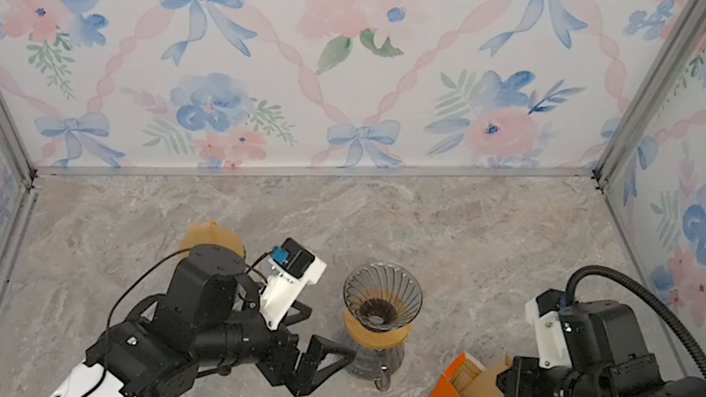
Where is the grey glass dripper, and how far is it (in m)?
(378, 295), 0.906 m
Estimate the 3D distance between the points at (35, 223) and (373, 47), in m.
0.717
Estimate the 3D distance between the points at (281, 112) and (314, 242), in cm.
26.5
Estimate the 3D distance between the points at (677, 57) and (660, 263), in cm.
36.6
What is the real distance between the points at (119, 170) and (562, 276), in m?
0.889
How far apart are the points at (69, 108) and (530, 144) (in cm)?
92.4
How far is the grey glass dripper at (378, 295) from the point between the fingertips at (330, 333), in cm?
20.1
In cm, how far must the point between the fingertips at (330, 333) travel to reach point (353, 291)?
15.6
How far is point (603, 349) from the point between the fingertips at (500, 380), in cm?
21.9
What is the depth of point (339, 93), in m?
1.149
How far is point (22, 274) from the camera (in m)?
1.097
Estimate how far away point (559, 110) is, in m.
1.178
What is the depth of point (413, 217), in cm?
118.2
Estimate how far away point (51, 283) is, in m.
1.072
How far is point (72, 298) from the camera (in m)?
1.052
